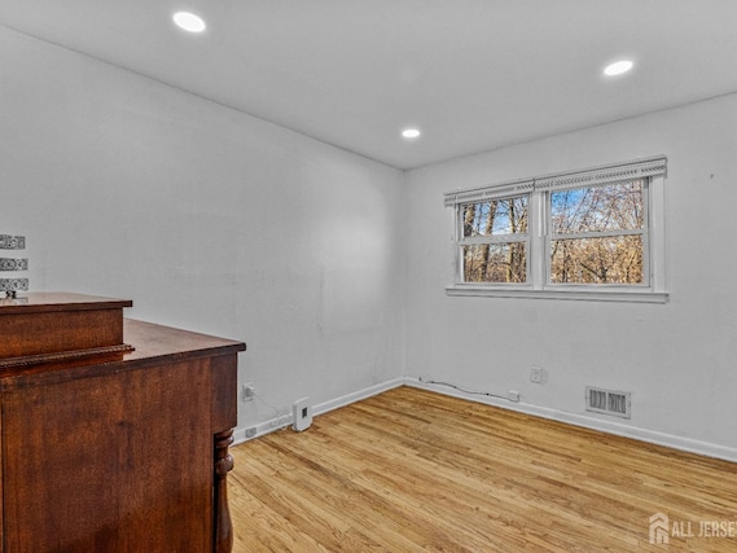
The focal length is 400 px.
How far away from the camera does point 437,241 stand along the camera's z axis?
413 cm

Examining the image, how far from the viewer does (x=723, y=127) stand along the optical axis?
2.62 m

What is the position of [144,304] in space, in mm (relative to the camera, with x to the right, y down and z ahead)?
(-1341, 171, 2414)

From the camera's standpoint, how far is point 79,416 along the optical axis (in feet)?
2.66

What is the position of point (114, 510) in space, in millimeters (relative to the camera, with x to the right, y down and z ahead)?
(-536, 496, 853)

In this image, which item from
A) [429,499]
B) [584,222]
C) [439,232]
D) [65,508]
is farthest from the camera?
[439,232]

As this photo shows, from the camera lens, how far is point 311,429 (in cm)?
313

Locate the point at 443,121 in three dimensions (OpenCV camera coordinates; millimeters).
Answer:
(571, -1179, 3040)

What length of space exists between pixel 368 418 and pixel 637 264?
2.44 m

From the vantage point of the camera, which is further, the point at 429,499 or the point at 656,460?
the point at 656,460

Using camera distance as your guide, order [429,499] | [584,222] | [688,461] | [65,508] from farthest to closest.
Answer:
[584,222], [688,461], [429,499], [65,508]

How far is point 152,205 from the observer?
245cm

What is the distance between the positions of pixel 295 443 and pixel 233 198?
1794 millimetres

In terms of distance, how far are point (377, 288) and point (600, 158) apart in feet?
7.31

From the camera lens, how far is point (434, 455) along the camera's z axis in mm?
2684

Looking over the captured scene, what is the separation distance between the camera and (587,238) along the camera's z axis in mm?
3284

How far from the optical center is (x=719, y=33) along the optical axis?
195 cm

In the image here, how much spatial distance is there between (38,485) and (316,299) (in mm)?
2708

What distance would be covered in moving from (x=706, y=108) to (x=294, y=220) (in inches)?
118

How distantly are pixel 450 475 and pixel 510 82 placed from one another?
2413mm

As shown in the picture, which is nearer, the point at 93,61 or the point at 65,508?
the point at 65,508

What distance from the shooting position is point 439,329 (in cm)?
410

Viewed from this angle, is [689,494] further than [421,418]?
No
